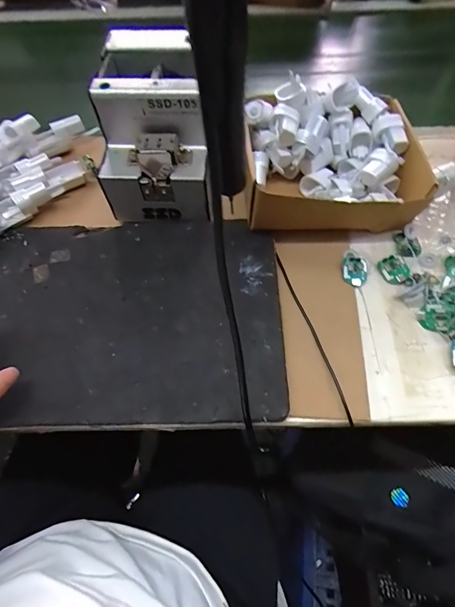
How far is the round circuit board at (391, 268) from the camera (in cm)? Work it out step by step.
Opposite edges: (385, 257), (403, 283)
Real size ~ 3.7 cm
Size in pixels = sqrt((403 - 385)**2 + (283 - 257)**2) = 32 px
Focal length ~ 360 px
Depth = focal length * real size / size in pixels = 360 * 3.7 / 32 = 41.6 cm
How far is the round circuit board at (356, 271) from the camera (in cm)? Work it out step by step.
Opposite edges: (354, 252), (354, 287)
Real size ~ 4.1 cm
Size in pixels = 287 - 252 = 35 px
Depth = focal length * real size / size in pixels = 360 * 4.1 / 35 = 42.2 cm
